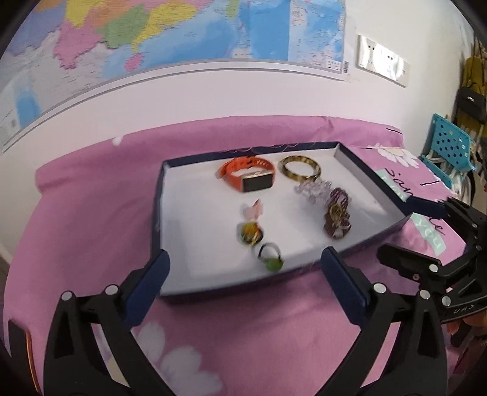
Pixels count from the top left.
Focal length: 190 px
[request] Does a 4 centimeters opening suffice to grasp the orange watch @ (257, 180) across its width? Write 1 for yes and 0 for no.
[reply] 0
